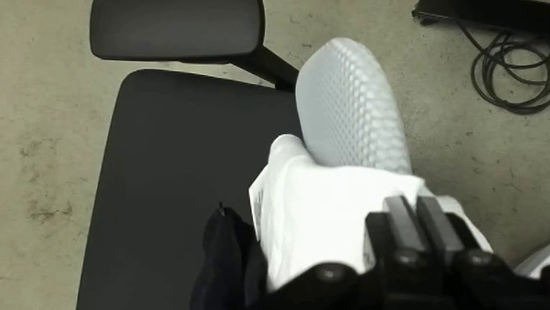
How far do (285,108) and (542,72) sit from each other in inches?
26.76

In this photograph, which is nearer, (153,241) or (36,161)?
(153,241)

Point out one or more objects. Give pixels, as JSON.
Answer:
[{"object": "white towel", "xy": [318, 214]}, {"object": "chair", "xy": [347, 105]}]

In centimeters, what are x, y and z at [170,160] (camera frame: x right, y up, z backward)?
(-15.7, -0.9, -81.7)

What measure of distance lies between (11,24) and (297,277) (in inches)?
61.56

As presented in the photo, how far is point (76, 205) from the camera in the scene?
1377mm

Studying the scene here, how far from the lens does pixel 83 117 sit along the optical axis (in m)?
1.393

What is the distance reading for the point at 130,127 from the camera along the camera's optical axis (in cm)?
84.4

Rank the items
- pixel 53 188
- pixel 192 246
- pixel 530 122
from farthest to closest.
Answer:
1. pixel 53 188
2. pixel 530 122
3. pixel 192 246

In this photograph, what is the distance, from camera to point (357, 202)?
0.183m

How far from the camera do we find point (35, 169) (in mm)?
1417

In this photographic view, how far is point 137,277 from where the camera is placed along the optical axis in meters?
0.816

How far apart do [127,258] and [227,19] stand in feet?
1.355

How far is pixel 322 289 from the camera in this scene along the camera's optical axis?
112mm

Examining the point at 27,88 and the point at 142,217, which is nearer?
the point at 142,217

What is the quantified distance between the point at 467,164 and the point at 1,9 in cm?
126.6

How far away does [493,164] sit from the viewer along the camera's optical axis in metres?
1.144

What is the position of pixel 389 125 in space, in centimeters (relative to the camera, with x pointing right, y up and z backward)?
(4.1, 1.0, -18.7)
